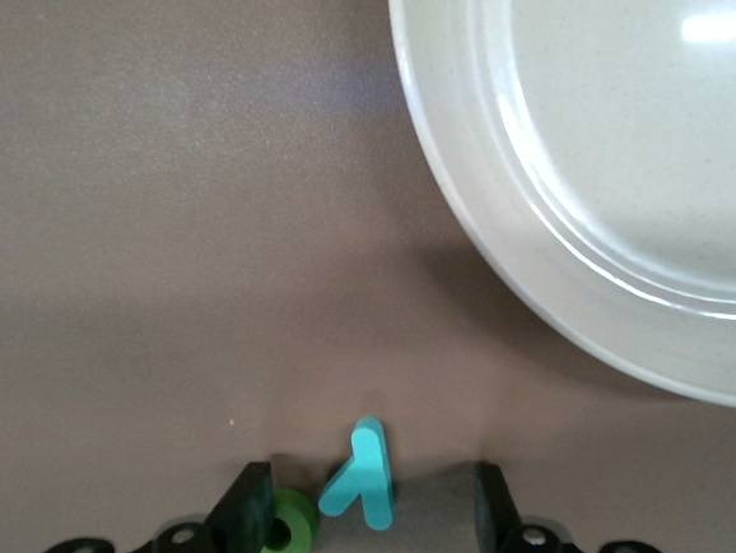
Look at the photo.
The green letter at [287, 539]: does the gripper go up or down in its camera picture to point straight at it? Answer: down
